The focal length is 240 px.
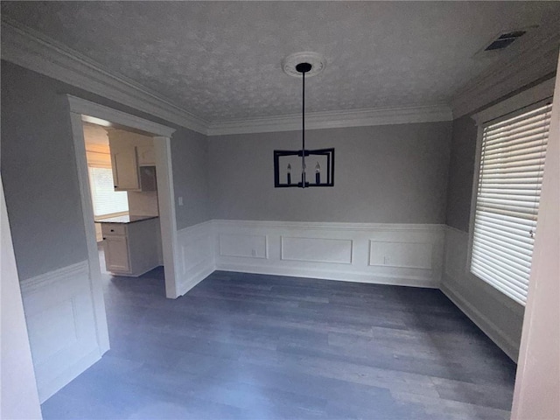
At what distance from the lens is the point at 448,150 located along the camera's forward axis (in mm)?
3055

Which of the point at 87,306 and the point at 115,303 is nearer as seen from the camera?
the point at 87,306

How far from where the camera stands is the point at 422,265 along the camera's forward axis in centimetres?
331

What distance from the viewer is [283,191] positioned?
11.9 feet

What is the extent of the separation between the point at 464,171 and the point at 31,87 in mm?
3980

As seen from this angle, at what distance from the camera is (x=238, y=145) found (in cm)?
367

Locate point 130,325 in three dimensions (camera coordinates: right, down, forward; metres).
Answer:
(-1.57, 1.22, 2.49)

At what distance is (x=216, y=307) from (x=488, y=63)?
353 centimetres

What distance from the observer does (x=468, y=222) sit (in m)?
2.64

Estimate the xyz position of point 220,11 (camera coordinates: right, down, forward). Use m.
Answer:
(-0.33, -1.11, 1.32)

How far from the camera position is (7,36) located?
4.66ft

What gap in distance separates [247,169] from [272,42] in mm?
2203

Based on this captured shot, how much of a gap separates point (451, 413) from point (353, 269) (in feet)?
6.72

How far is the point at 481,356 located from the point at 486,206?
137cm

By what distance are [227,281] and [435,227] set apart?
3056mm

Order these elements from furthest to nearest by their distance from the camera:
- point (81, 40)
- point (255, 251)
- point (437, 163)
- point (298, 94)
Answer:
point (255, 251) → point (437, 163) → point (298, 94) → point (81, 40)

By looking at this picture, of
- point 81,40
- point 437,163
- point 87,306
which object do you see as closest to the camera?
point 81,40

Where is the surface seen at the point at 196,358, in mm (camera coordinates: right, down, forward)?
(-720, 1278, 2041)

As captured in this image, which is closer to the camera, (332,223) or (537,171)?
(537,171)

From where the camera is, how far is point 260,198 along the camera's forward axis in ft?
12.3

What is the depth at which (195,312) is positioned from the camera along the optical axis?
274 cm

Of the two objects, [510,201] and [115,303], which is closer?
[510,201]

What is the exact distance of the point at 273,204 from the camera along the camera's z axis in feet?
12.2
